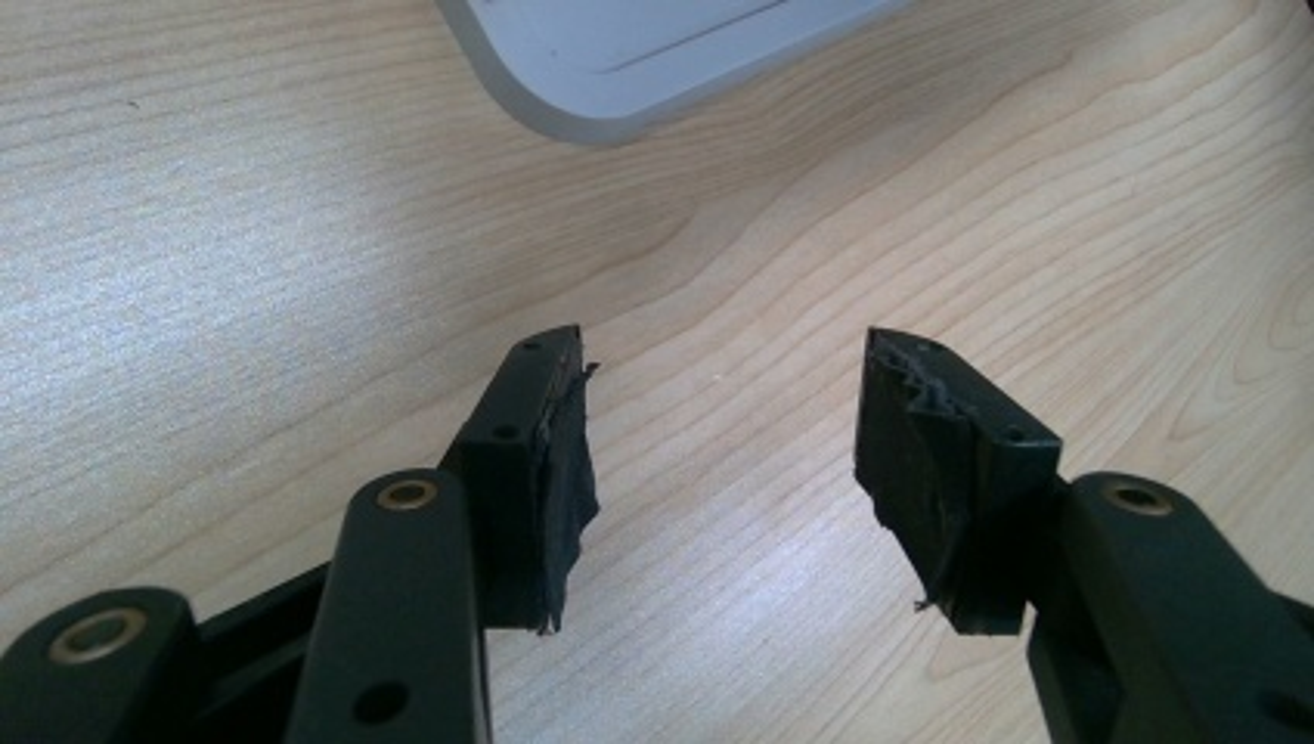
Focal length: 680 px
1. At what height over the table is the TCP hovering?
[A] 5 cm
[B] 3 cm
B
